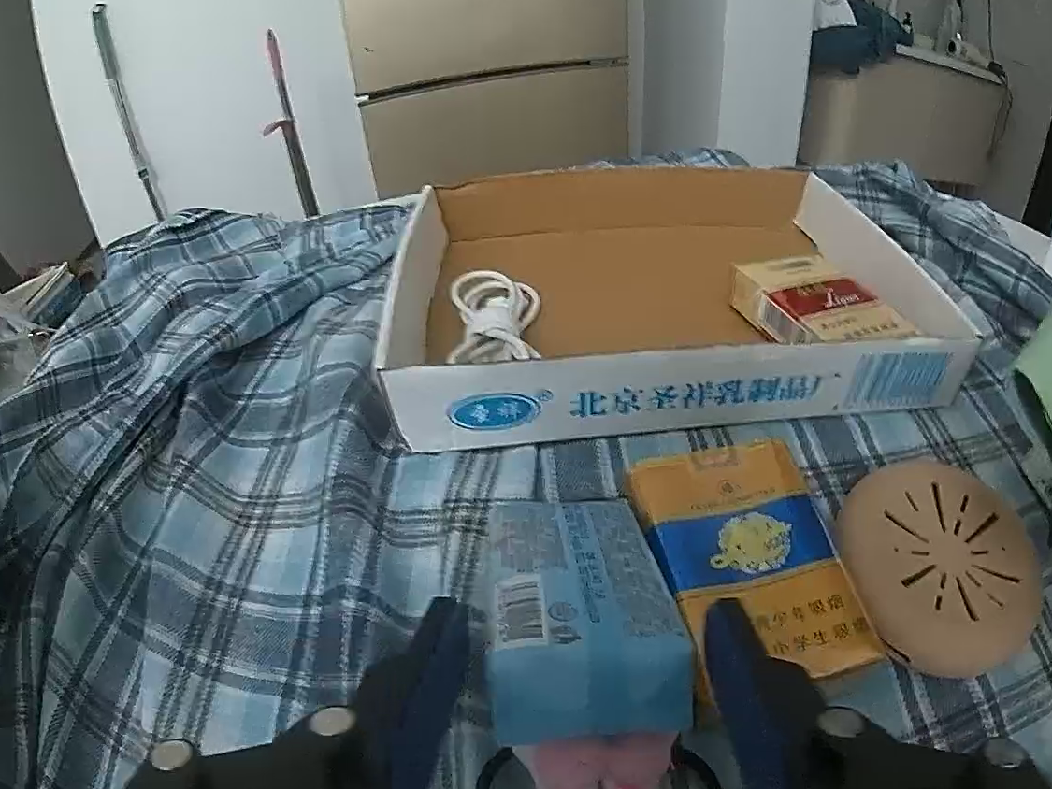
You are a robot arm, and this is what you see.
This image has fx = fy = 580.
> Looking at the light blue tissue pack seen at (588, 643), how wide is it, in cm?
Roughly 4.0 cm.
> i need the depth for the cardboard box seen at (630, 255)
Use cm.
That's 31.0 cm.
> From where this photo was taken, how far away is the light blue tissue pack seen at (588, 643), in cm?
Looks like 10.8 cm.
